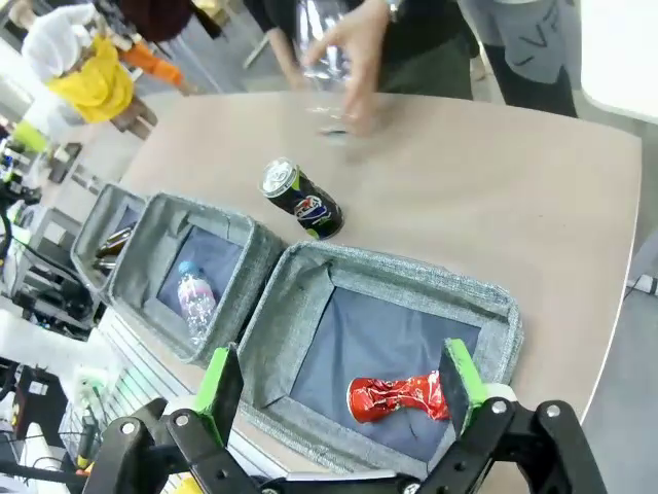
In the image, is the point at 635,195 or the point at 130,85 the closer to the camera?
the point at 635,195

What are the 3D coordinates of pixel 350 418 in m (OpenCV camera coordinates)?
(0.024, 0.192, 0.410)

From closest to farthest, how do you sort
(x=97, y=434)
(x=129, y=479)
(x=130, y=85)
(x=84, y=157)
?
(x=129, y=479) → (x=97, y=434) → (x=84, y=157) → (x=130, y=85)

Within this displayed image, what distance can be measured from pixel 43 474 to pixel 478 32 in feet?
5.194

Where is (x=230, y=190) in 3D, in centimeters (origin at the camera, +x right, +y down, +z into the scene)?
(-19.0, -12.3, 69.2)

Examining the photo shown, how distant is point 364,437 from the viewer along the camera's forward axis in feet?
1.283

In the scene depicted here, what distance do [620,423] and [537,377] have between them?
0.869 metres

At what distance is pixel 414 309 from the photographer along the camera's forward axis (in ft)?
1.405

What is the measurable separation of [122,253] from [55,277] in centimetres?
183.1

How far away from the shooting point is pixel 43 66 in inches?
61.58

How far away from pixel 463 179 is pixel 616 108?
0.922 ft

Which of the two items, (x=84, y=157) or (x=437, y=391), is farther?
(x=84, y=157)

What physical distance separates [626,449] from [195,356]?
3.911ft

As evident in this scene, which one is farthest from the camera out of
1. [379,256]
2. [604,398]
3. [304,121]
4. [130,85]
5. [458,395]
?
[130,85]

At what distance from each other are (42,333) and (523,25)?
1.445 metres

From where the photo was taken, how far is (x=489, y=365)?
13.77 inches

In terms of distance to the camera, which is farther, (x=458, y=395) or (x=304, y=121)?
(x=304, y=121)

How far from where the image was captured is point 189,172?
79.6 cm

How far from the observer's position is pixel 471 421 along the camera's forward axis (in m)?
0.102

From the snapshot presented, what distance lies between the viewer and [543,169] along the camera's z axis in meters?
0.429

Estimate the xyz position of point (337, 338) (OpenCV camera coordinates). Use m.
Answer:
(0.010, 0.104, 0.460)

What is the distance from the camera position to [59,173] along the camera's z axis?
1.745 meters

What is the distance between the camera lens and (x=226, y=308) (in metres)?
0.466
